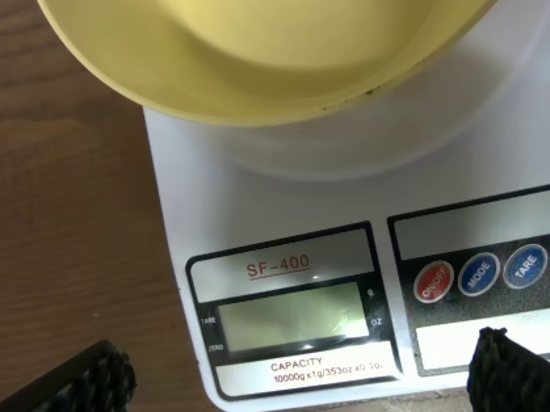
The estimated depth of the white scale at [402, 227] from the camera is 5.5 inches.
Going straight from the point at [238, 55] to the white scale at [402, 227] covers 3.0 inches.
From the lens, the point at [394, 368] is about 5.6 inches away.
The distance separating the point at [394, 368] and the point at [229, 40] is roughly 4.8 inches.
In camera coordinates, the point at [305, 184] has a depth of 5.7 inches.
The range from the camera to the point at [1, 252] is 8.0 inches.
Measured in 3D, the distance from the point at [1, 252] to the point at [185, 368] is 4.0 inches.
